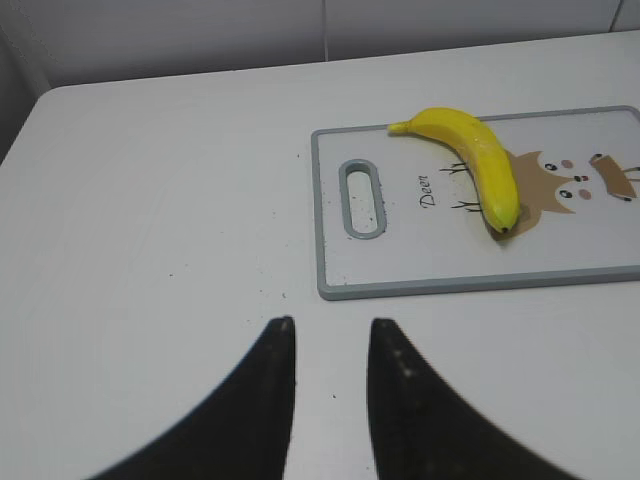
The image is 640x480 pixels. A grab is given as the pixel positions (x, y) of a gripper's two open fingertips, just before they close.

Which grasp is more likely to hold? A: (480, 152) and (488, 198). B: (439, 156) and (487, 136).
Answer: B

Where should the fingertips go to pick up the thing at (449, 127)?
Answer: [[454, 184], [513, 164]]

